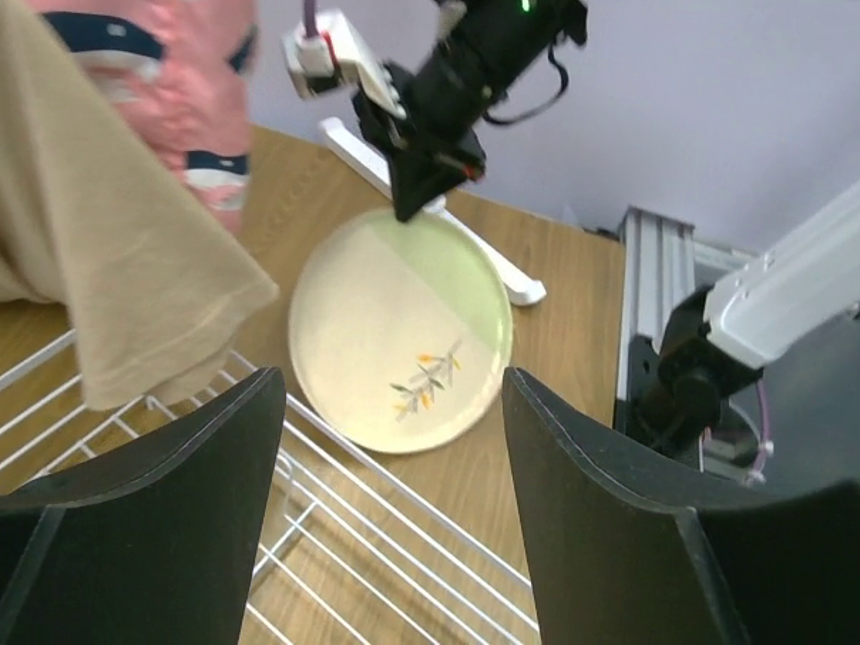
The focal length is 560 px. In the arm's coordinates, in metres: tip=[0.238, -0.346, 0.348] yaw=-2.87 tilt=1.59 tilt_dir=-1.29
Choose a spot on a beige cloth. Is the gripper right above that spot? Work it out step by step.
Beige cloth: at (71, 217)
Where the gripper would land: (340, 636)
Offset right in the picture ≈ -0.139 m
Offset up in the picture ≈ 0.105 m
Picture right, in the arm's axes = (cos(yaw), sin(yaw)) = (cos(-2.87), sin(-2.87)) = (-0.963, -0.268)
Picture up, in the arm's axes = (-sin(yaw), cos(yaw)) = (0.268, -0.963)
Move = offset right × picture right + offset up × picture up = -0.139 × (-0.963, -0.268) + 0.105 × (0.268, -0.963) = (0.162, -0.064) m
Goal = tip + move = (0.238, -0.346) + (0.162, -0.064) = (0.400, -0.410) m
Length of the move = √(0.162² + (-0.064)²) = 0.174 m
Lined up (within 0.02 m)? 0.174 ≥ 0.02, so no
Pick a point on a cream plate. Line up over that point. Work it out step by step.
Cream plate: at (400, 321)
Where the gripper would land: (340, 636)
Offset right in the picture ≈ 0.029 m
Offset up in the picture ≈ 0.235 m
Picture right, in the arm's axes = (cos(yaw), sin(yaw)) = (cos(-2.87), sin(-2.87)) = (-0.963, -0.268)
Picture up, in the arm's axes = (-sin(yaw), cos(yaw)) = (0.268, -0.963)
Move = offset right × picture right + offset up × picture up = 0.029 × (-0.963, -0.268) + 0.235 × (0.268, -0.963) = (0.035, -0.234) m
Goal = tip + move = (0.238, -0.346) + (0.035, -0.234) = (0.273, -0.580) m
Length of the move = √(0.035² + (-0.234)²) = 0.237 m
Lined up already (within 0.02 m)? 0.237 ≥ 0.02, so no
